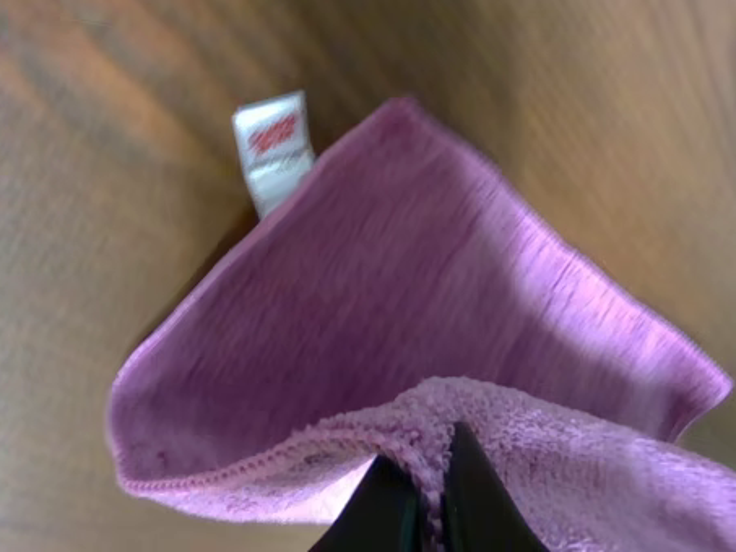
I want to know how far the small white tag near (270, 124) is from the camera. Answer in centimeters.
It's about 16.2 centimeters away.
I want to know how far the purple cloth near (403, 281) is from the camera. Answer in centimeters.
It's about 19.6 centimeters away.
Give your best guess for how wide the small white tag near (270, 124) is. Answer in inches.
I'd estimate 0.9 inches.
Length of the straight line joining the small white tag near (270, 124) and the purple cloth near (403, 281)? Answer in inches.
Roughly 2.8 inches.
